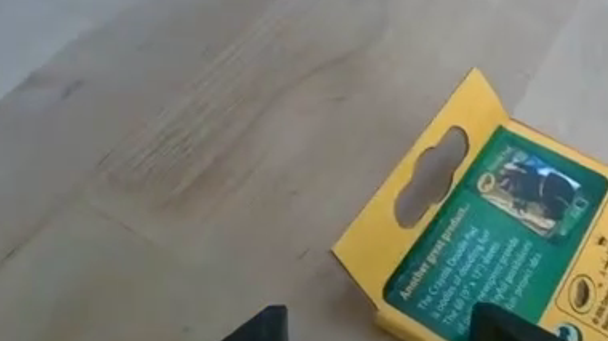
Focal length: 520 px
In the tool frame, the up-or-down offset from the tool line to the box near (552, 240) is 0.4 inches up.
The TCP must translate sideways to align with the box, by 1.8 inches right.
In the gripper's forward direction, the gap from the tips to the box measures 1.0 inches.
